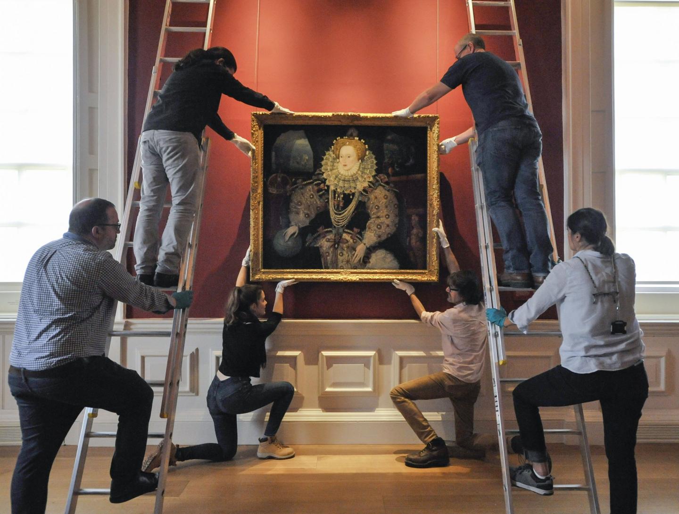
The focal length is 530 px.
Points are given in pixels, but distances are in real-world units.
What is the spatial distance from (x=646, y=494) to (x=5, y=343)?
13.2 feet

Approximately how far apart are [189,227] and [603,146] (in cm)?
280

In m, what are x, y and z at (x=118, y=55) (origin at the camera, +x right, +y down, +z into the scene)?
(-1.50, -1.37, 3.59)

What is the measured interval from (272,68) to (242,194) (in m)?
0.90

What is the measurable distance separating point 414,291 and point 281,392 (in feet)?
3.66

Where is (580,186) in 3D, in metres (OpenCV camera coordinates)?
(1.64, -0.48, 3.59)

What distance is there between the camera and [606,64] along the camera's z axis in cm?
363

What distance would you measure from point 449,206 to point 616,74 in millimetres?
1631

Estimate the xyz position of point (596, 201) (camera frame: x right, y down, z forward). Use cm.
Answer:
(175, -38, 359)

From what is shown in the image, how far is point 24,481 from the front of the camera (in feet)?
6.91

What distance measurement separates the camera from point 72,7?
3777 millimetres

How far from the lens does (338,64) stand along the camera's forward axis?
12.1ft

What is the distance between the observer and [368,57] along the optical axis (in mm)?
3688

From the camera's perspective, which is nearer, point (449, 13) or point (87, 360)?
point (87, 360)

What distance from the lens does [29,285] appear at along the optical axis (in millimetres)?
2139

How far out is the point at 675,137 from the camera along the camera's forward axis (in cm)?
390

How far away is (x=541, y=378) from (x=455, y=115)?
206 cm

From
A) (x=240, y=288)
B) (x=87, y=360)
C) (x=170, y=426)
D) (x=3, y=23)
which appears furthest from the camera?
(x=3, y=23)

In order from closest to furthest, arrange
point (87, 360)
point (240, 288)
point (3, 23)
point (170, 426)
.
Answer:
point (87, 360)
point (170, 426)
point (240, 288)
point (3, 23)

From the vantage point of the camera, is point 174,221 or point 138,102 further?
point 138,102

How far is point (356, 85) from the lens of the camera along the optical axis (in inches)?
145

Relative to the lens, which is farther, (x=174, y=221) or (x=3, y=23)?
(x=3, y=23)

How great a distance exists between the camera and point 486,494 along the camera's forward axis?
9.08 feet
